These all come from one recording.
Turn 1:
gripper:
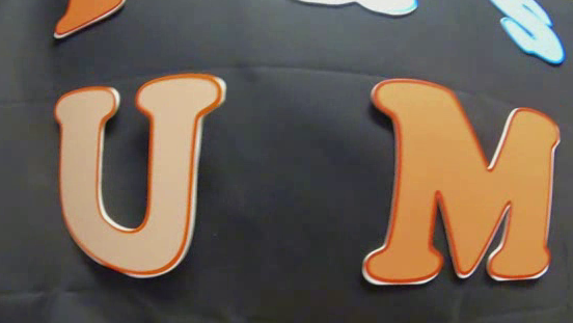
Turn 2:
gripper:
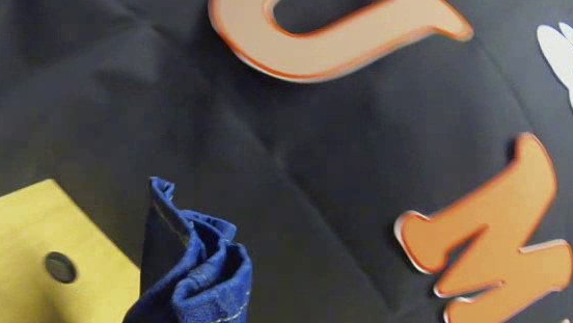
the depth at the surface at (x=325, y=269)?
502 mm.
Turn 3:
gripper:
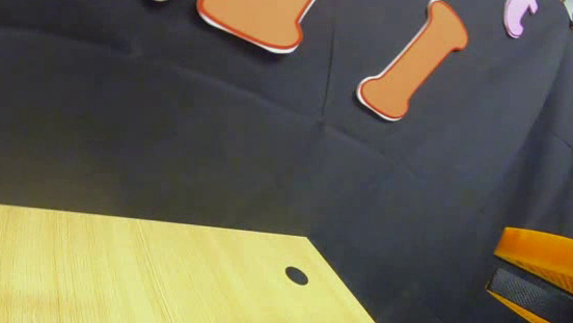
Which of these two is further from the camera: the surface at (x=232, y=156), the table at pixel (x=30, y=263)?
The surface at (x=232, y=156).
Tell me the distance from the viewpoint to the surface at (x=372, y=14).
494 mm.
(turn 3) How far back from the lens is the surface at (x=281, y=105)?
540 mm.
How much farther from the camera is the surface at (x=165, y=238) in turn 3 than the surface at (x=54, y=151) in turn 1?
150 mm.
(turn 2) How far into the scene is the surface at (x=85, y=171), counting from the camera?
497 mm.
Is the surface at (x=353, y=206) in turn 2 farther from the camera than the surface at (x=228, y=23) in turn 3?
Yep.
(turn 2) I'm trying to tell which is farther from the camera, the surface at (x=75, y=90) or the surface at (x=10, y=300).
The surface at (x=75, y=90).
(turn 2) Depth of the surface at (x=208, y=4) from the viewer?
438 mm.
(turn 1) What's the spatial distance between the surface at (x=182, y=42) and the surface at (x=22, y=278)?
452 mm.
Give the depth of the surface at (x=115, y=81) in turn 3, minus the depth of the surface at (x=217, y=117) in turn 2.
-101 mm.
